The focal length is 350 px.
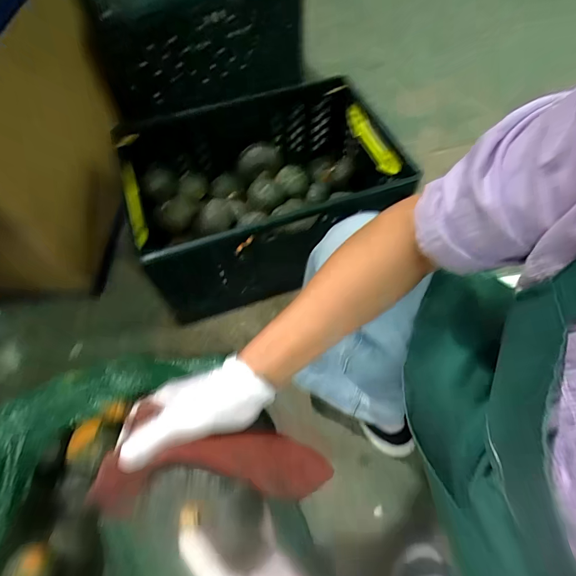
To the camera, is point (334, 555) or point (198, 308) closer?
point (334, 555)

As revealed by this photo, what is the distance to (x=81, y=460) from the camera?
0.63 meters

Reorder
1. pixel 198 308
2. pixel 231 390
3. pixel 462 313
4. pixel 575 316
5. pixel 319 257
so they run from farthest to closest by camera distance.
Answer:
pixel 198 308 → pixel 319 257 → pixel 462 313 → pixel 231 390 → pixel 575 316

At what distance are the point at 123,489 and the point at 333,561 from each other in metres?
0.42

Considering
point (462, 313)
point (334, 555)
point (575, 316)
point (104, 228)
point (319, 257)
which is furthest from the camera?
point (104, 228)

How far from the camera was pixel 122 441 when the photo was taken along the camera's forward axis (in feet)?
1.07

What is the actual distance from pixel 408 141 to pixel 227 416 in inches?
46.13

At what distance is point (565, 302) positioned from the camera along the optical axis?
21.4cm

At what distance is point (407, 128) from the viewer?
1.16 metres

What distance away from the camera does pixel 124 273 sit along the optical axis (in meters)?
0.99

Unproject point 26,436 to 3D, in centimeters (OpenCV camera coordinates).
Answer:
(-44.9, 25.6, 59.9)

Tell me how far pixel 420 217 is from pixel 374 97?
3.128ft

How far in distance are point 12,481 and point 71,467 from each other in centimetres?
8.3

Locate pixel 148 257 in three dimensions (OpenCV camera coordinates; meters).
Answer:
(-0.248, -0.055, 0.621)

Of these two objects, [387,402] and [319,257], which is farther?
[387,402]

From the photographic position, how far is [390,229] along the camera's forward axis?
344 millimetres

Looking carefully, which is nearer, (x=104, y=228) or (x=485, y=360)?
(x=485, y=360)

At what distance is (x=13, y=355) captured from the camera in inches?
33.77

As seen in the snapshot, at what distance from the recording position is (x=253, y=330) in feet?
2.84

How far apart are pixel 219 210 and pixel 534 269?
72.3cm

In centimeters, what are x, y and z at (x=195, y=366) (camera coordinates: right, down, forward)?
(-19.6, 16.5, 73.8)

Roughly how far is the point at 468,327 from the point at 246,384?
0.854ft

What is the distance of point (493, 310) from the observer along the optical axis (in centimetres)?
39.2
